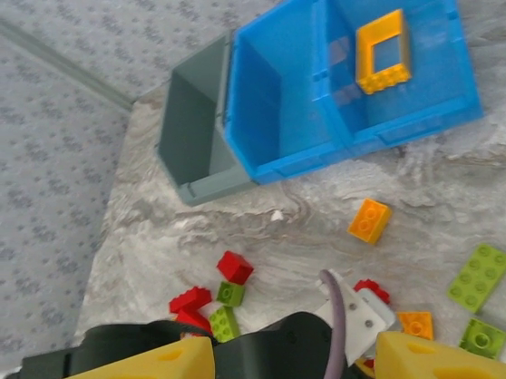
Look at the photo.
Determine if the end effector, advanced 200mm along its pointing direction, would still be short of the orange brick located at (x=367, y=225).
Yep

Is the lime green brick located at (x=489, y=263) at a distance of less than 100mm from the tips of the gripper fingers?
Nope

Operator check: the orange brick located at (x=367, y=225) left or right of TCP? Reply in plain English.
In the photo, the orange brick located at (x=367, y=225) is found to the right of the gripper.

